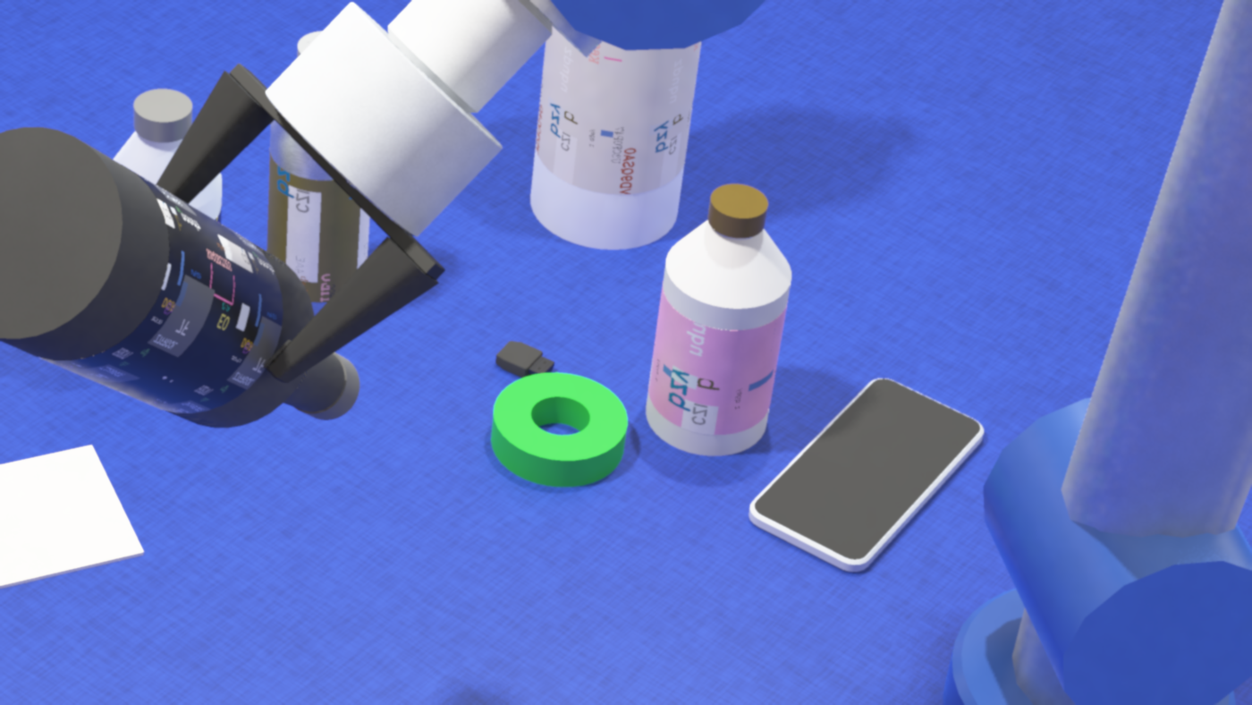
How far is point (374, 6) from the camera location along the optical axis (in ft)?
6.254

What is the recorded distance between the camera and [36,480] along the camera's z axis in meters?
1.525

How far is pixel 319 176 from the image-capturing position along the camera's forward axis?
1.587 metres

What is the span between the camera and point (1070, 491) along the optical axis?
1.362 metres

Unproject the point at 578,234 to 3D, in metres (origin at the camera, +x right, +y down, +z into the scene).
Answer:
(-0.028, -0.069, 1.727)

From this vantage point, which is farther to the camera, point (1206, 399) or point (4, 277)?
point (1206, 399)

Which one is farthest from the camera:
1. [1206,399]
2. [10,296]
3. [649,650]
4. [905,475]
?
[905,475]

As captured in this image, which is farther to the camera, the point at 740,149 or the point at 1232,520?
the point at 740,149

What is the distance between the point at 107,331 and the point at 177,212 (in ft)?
0.196

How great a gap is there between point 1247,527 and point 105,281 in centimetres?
78.1

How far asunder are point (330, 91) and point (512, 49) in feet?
0.242

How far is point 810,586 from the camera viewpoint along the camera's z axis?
5.004 feet

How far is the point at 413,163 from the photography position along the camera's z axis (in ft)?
3.729

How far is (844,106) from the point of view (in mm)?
1872

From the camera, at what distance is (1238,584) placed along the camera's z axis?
133.8 cm

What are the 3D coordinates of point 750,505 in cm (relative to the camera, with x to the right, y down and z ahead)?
(6.6, 8.0, 155.9)

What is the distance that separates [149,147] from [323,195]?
0.107 metres
